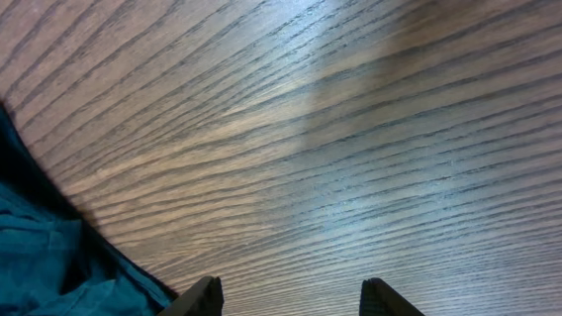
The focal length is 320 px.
Q1. How long is a straight line from the fingertips to the cloth located at (67,298) in mm? Tell me briefly.
A1. Roughly 243 millimetres.

